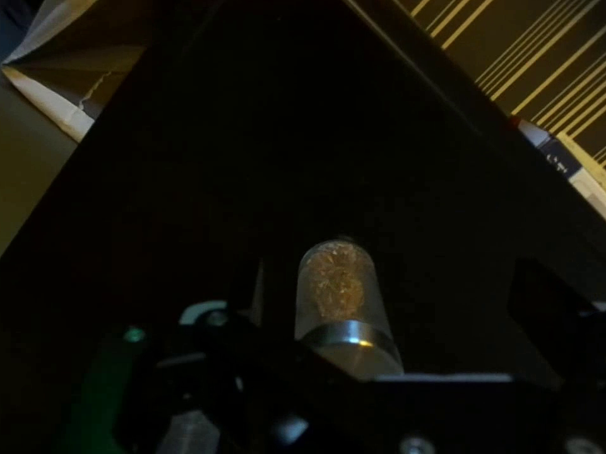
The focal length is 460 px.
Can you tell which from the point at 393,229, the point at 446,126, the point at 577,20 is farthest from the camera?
the point at 577,20

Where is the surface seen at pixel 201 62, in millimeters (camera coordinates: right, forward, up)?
(-49, 223, 80)

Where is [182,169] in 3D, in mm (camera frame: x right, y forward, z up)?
(-64, 245, 30)

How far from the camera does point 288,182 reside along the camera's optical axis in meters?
0.246

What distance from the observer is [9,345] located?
296 mm

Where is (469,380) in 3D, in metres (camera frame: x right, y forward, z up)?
(0.035, 0.097, -0.032)

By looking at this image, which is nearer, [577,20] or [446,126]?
[446,126]

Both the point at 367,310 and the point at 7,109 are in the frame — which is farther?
the point at 7,109

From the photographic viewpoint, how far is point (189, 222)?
0.257 metres

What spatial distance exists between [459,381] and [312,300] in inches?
5.16

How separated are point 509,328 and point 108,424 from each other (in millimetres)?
254

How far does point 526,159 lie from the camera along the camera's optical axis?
237mm

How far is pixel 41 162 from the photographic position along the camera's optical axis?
94.6 cm

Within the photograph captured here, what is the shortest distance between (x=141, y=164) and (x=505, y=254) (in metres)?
0.204

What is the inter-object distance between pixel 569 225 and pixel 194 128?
20.4 cm

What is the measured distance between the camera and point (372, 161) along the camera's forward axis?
0.787ft

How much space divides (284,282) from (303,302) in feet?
0.137

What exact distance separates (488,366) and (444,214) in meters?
0.109

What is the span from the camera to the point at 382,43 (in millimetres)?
216

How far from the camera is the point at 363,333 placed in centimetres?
19.1

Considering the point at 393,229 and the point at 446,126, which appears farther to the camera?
the point at 393,229

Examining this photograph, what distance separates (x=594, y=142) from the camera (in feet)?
1.403

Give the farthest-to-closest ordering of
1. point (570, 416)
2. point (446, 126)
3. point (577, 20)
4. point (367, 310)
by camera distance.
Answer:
point (577, 20) > point (446, 126) > point (367, 310) > point (570, 416)
